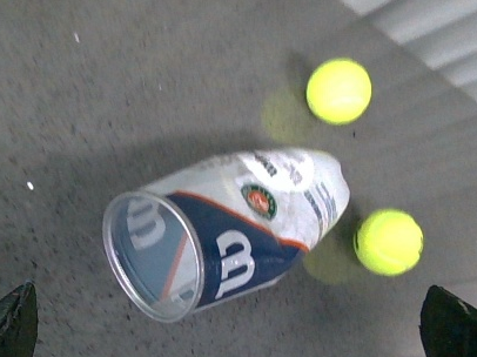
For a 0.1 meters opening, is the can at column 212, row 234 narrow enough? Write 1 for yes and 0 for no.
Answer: 1
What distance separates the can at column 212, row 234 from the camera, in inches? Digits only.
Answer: 9.8
